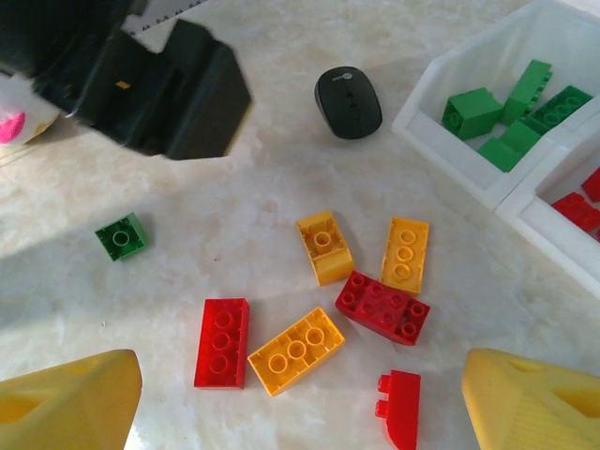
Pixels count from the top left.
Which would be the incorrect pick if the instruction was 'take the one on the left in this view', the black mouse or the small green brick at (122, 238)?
The black mouse.

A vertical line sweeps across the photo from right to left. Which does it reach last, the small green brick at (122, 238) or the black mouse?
The small green brick.

